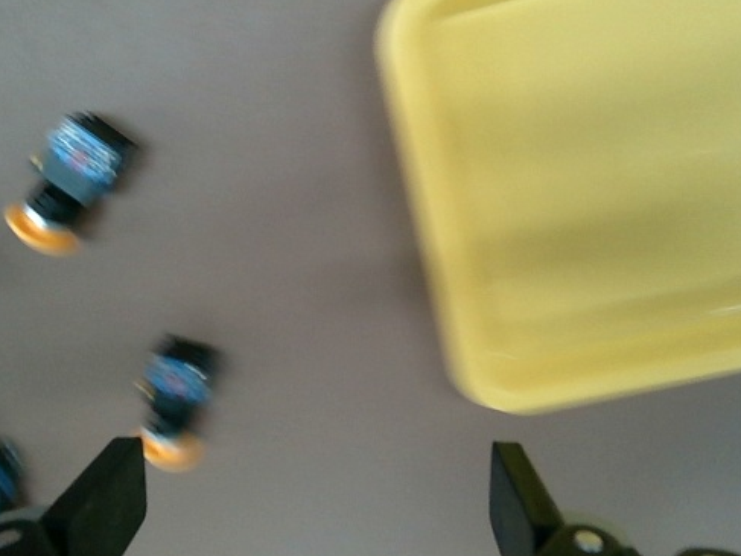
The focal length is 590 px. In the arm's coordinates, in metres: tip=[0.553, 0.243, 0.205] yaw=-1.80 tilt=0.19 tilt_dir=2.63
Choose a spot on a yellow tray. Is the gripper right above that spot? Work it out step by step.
Yellow tray: at (633, 146)
Spot straight below the gripper: (359, 237)
Offset right in the picture ≈ 0.160 m
Offset up in the picture ≈ 0.055 m
Picture right, in the arm's axes = (cos(yaw), sin(yaw)) = (cos(-1.80), sin(-1.80)) = (-0.227, -0.974)
Picture up, in the arm's axes = (-sin(yaw), cos(yaw)) = (0.974, -0.227)
Move = offset right * picture right + offset up * picture up = 0.160 * (-0.227, -0.974) + 0.055 * (0.974, -0.227) = (0.017, -0.168) m
Target = tip + move = (0.553, 0.243) + (0.017, -0.168) = (0.570, 0.075) m
Distance to move = sqrt(0.017^2 + (-0.168)^2) = 0.169 m
Lined up (within 0.02 m)? 0.169 >= 0.02, so no
